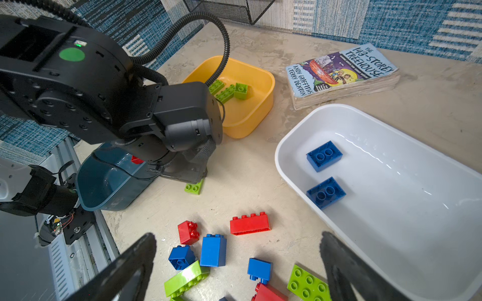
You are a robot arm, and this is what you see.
After a vertical flip of this frame, where would the teal bin at pixel (114, 197) appear: left or right?
Left.
To set a sponge in the same half of the image as the part of the teal bin at pixel (114, 197), should the robot put it in the left or right half?
Left.
